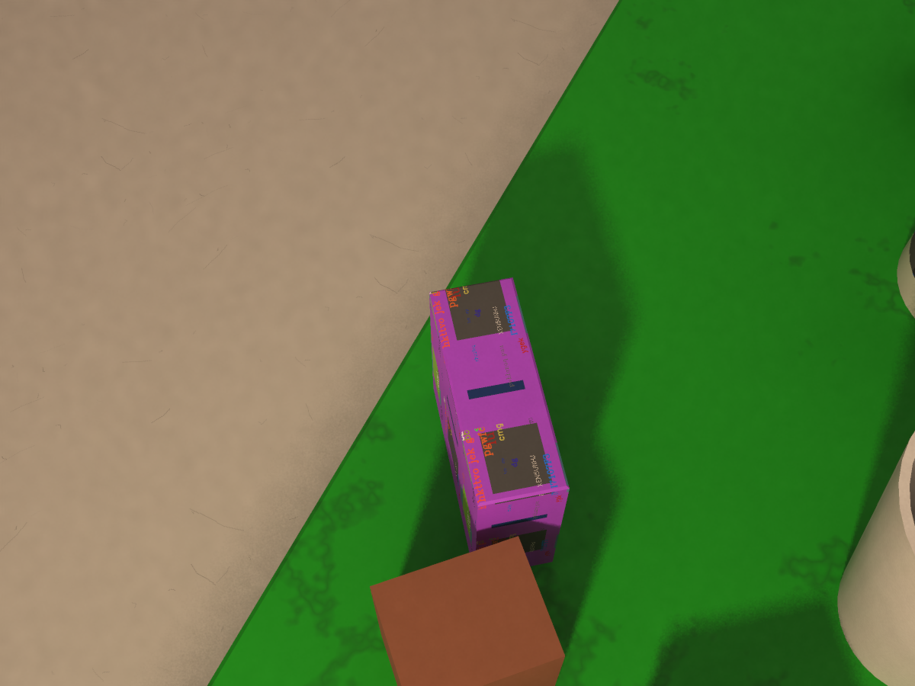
A string stretched from the spot at pixel (272, 167) to the spot at pixel (479, 347) would measure one thousand seventy-five millimetres.
The z-distance from the camera to the spot at pixel (272, 167) is one thousand three hundred ninety-nine millimetres.
The box located at (496, 420) lies at roughly three hundred sixty millimetres from the camera.
The distance between the lens and the spot at pixel (334, 508) is four hundred twenty-five millimetres.
Comparing the spot at pixel (631, 89) with the spot at pixel (479, 347), the nearer to the camera is the spot at pixel (479, 347).
The z-distance from the camera to the spot at pixel (393, 680) is three hundred ninety-five millimetres.
distance from the box located at (496, 420) to the spot at pixel (393, 680) is roughly one hundred four millimetres
